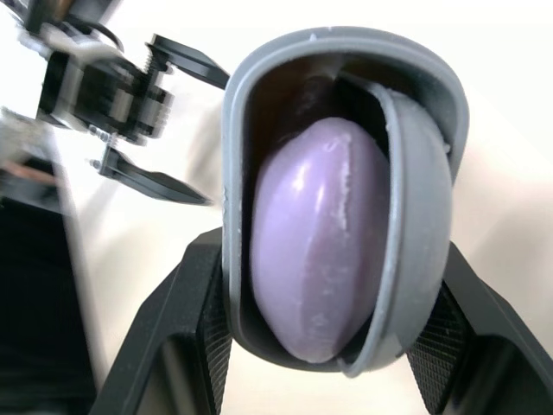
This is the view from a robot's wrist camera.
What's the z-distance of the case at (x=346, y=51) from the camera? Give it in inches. approximately 2.2 inches
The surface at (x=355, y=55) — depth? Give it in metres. approximately 0.057 metres
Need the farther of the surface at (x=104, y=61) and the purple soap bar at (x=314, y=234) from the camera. the surface at (x=104, y=61)
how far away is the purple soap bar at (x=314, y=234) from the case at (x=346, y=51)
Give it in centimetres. approximately 3.1 centimetres
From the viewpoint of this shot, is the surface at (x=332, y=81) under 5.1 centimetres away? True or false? false
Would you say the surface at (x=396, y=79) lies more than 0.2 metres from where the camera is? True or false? false
